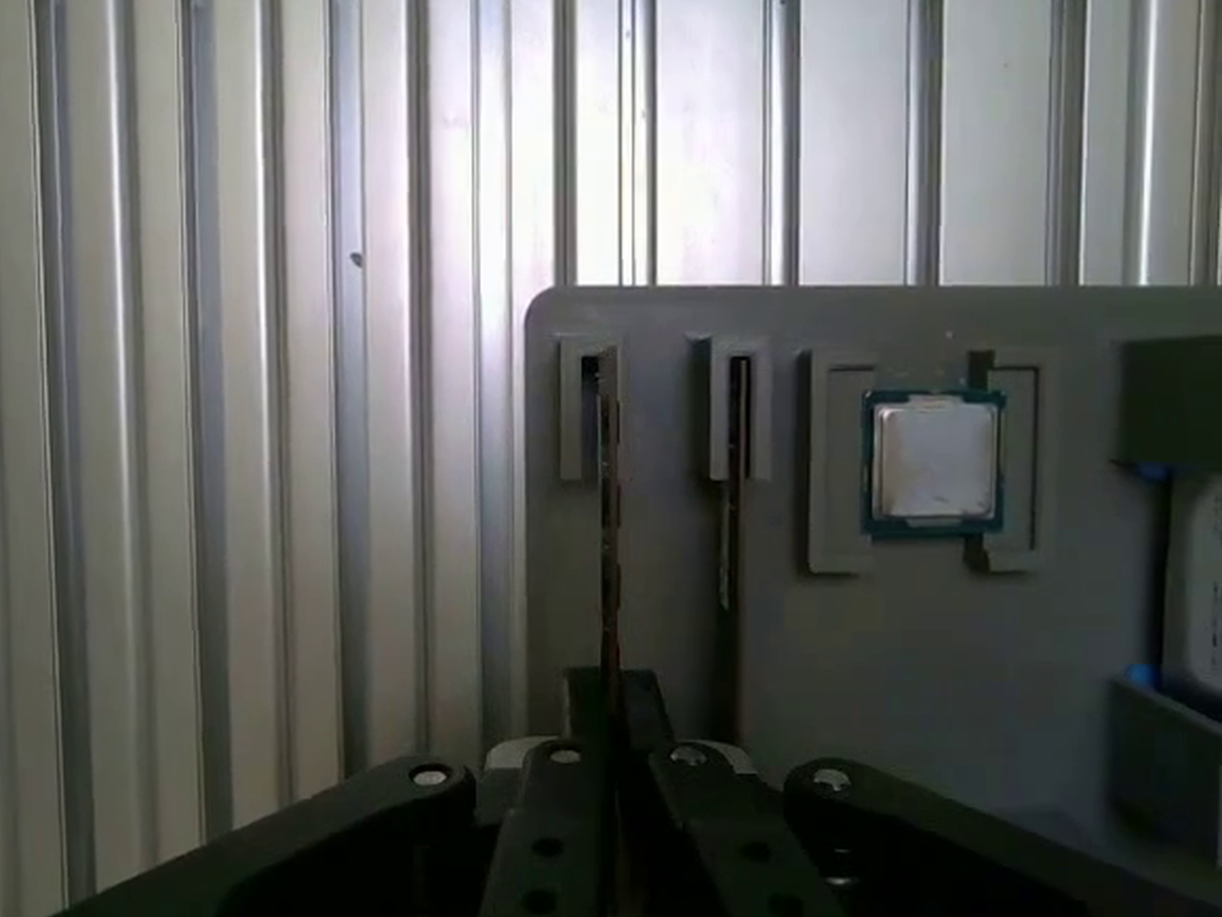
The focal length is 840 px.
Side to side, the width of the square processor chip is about 3.5 centimetres.
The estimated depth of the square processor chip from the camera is 21.1 centimetres.
